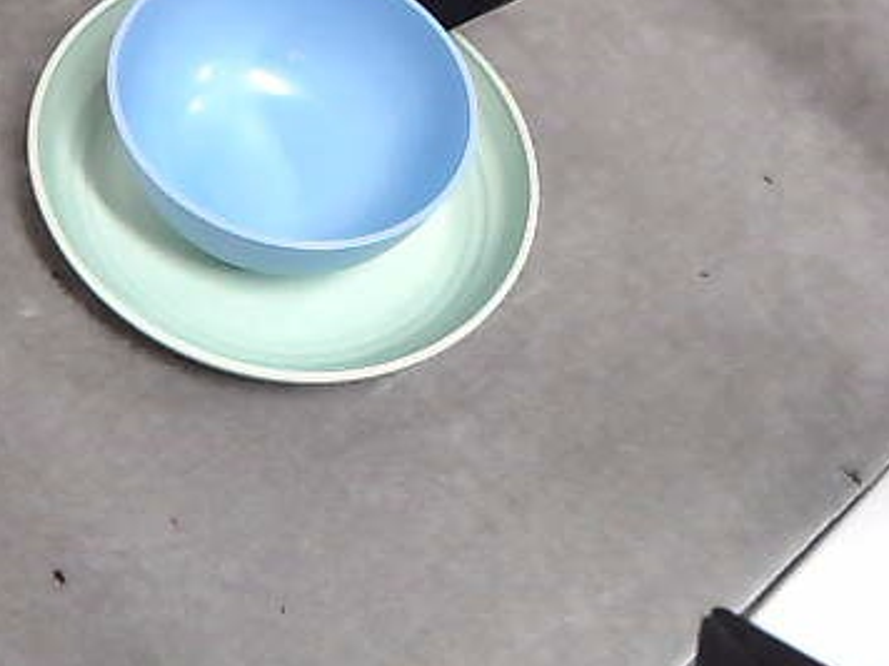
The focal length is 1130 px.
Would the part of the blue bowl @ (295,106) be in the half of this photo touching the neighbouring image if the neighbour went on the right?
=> no
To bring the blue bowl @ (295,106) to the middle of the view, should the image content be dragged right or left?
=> right
